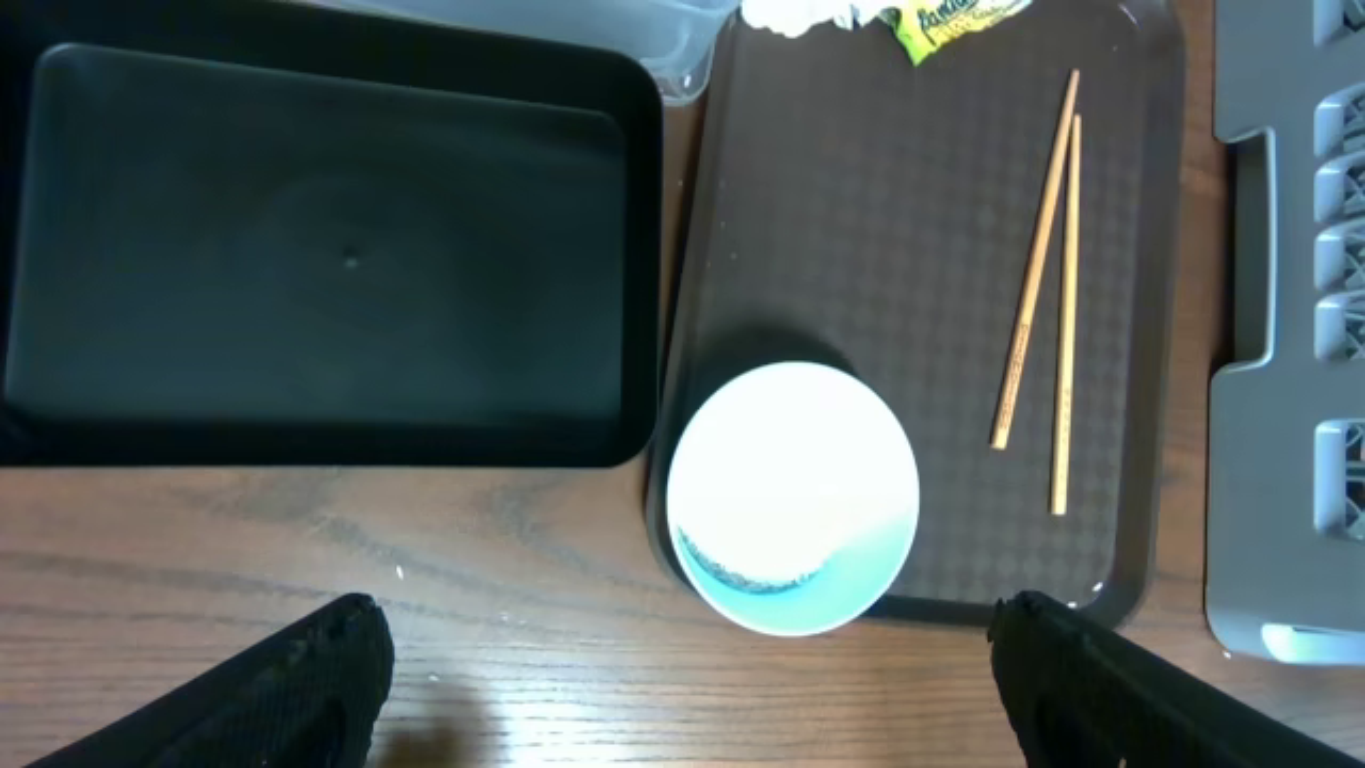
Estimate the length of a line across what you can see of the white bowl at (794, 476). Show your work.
Real size ≈ 12.3 cm
Edges: (792, 363), (792, 634)
Size in the image = 634 - 363 = 271 px
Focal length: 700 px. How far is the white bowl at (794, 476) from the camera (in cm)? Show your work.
Distance from the camera = focal length * real size / size in the image = 700 * 12.3 / 271 = 31.8 cm
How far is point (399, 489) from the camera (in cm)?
30.7
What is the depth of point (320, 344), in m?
0.303
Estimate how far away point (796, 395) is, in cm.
33.2
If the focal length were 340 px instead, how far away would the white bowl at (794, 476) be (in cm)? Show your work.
Distance from the camera = focal length * real size / size in the image = 340 * 12.3 / 271 = 15.4 cm
